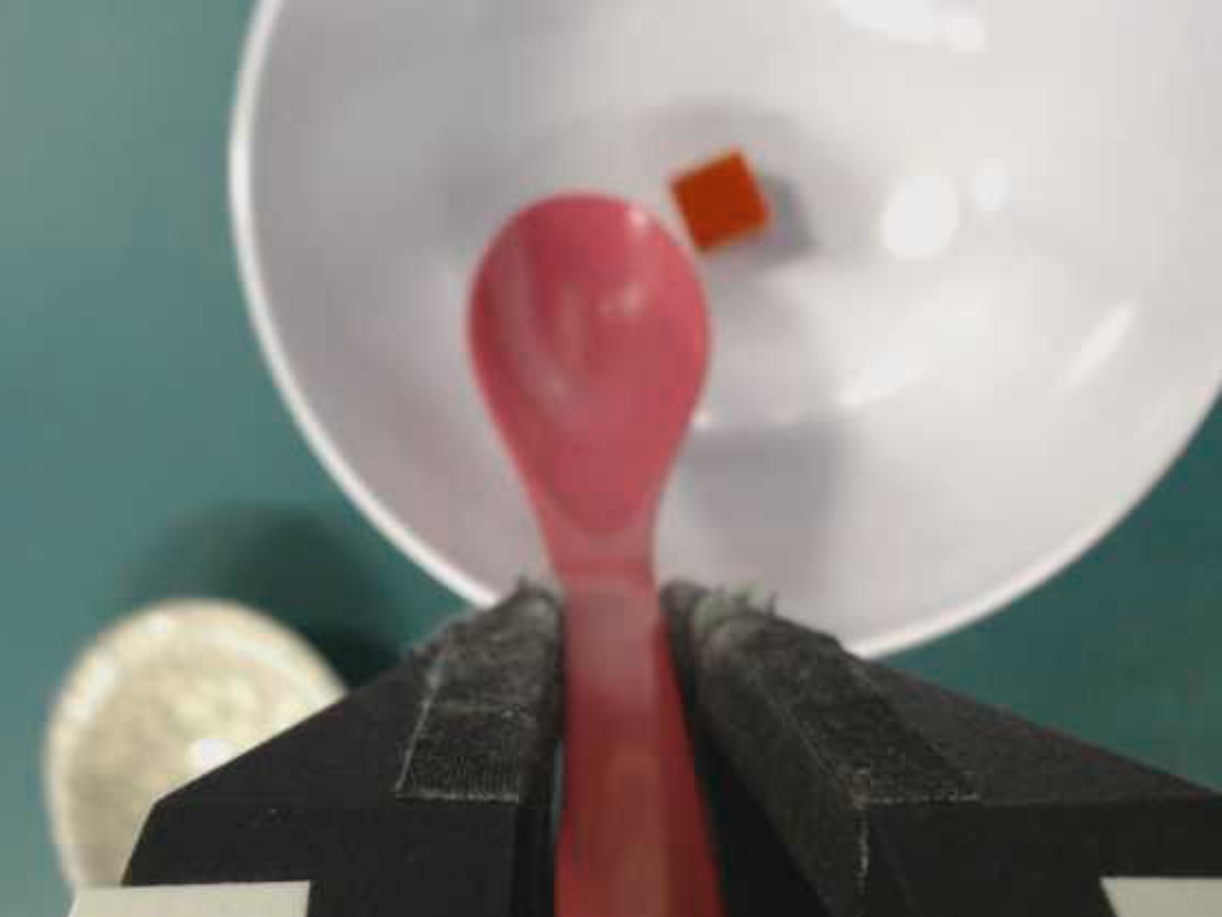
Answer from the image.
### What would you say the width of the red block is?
about 1.4 cm

